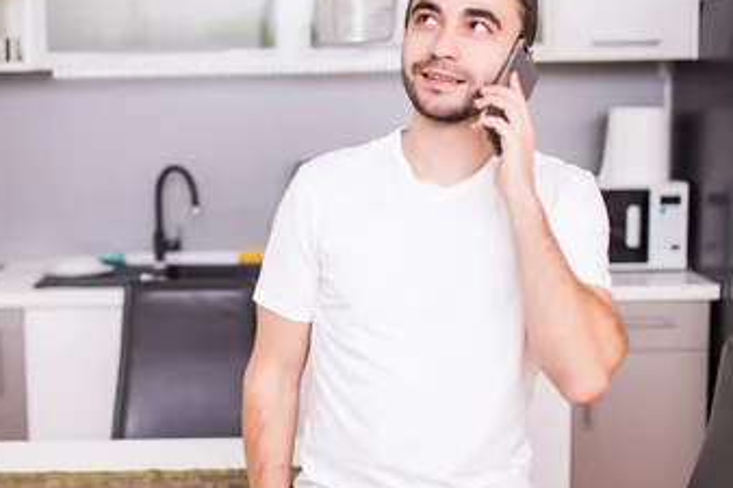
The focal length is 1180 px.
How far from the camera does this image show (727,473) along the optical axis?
191 cm

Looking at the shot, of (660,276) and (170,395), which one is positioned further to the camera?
(660,276)

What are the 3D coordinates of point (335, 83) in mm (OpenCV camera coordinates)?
(-106, -537, 3949)

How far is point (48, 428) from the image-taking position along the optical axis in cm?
343

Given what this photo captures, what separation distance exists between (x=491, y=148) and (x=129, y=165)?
256 cm

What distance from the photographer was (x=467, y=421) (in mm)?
1519

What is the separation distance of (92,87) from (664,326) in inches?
77.7

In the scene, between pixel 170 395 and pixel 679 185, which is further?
pixel 679 185

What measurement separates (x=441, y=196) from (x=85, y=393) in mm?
2133

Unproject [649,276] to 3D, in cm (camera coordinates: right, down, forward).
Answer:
(83, 10, 358)

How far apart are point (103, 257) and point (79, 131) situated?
0.44 metres

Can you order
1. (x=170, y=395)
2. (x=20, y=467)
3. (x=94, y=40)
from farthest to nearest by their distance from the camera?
1. (x=94, y=40)
2. (x=170, y=395)
3. (x=20, y=467)

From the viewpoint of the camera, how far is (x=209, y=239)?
399 centimetres

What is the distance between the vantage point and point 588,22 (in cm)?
360

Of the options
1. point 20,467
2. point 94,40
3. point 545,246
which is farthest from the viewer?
point 94,40

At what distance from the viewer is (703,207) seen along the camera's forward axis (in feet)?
11.8

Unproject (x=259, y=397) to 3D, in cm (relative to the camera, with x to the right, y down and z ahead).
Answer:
(-15, 21, 164)

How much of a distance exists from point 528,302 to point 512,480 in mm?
250

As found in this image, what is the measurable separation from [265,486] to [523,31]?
0.71 meters

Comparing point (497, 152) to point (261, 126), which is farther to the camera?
point (261, 126)

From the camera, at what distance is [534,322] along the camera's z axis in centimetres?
148

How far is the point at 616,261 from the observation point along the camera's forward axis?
364 centimetres

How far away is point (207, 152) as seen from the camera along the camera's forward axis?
396cm
